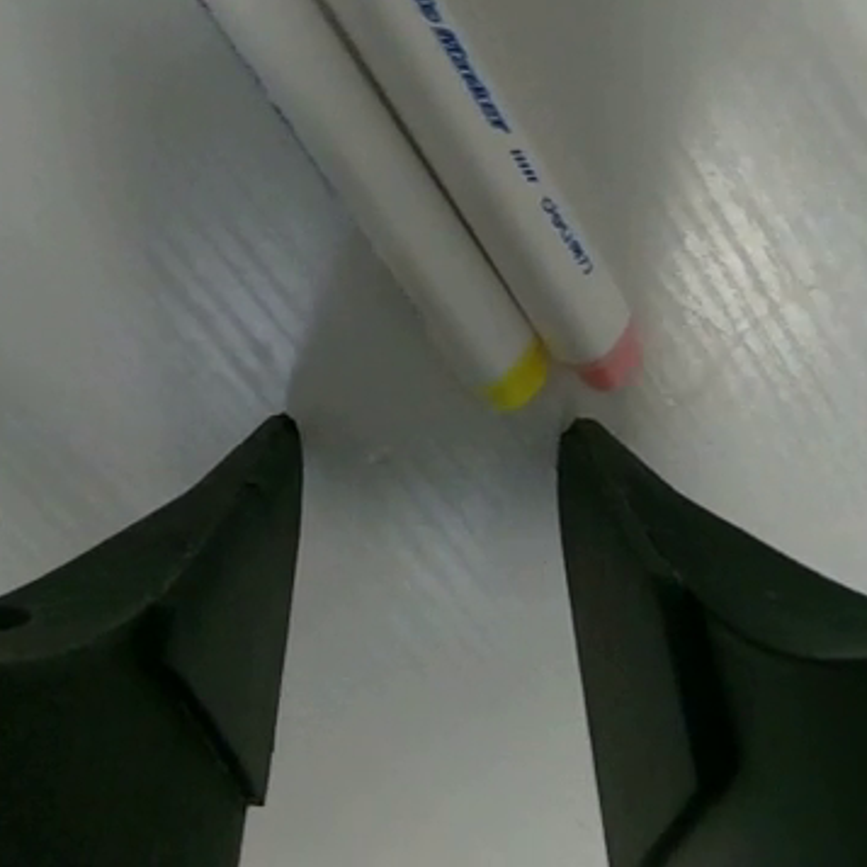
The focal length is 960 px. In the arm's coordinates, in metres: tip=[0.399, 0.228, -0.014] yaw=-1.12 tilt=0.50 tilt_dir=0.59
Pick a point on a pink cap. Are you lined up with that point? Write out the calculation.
Pink cap: at (615, 367)
Where the gripper would land: (430, 433)
Error right in the image ~ 0.028 m
Error up in the image ~ 0.013 m
Image right, in the arm's axes = (cos(yaw), sin(yaw)) = (cos(-1.12), sin(-1.12)) = (0.436, -0.900)
Image up, in the arm's axes = (-sin(yaw), cos(yaw)) = (0.900, 0.436)
Move = error right * image right + error up * image up = 0.028 * (0.436, -0.900) + 0.013 * (0.900, 0.436) = (0.024, -0.020) m
Goal = tip + move = (0.399, 0.228) + (0.024, -0.020) = (0.423, 0.208) m
Distance to move = sqrt(0.024**2 + (-0.020)**2) = 0.031 m
Lined up (within 0.02 m)? 0.031 >= 0.02, so no
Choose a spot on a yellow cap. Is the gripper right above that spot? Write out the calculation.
Yellow cap: at (523, 380)
Where the gripper would land: (430, 433)
Error right in the image ~ 0.015 m
Error up in the image ~ 0.012 m
Image right, in the arm's axes = (cos(yaw), sin(yaw)) = (cos(-1.12), sin(-1.12)) = (0.436, -0.900)
Image up, in the arm's axes = (-sin(yaw), cos(yaw)) = (0.900, 0.436)
Move = error right * image right + error up * image up = 0.015 * (0.436, -0.900) + 0.012 * (0.900, 0.436) = (0.017, -0.008) m
Goal = tip + move = (0.399, 0.228) + (0.017, -0.008) = (0.416, 0.220) m
Distance to move = sqrt(0.017**2 + (-0.008)**2) = 0.019 m
Lined up (within 0.02 m)? 0.019 < 0.02, so yes
